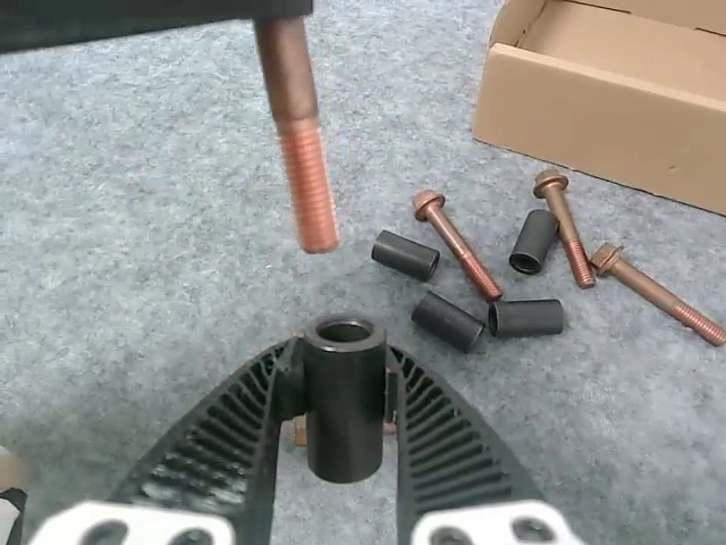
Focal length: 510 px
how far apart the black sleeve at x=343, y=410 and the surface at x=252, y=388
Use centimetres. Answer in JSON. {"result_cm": 2.3}
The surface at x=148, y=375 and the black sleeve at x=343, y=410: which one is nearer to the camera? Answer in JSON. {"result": "black sleeve at x=343, y=410"}
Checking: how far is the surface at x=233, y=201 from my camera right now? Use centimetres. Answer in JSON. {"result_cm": 31.7}
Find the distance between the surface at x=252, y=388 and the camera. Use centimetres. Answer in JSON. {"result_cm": 11.1}
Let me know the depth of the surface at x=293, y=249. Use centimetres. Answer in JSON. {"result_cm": 29.7}
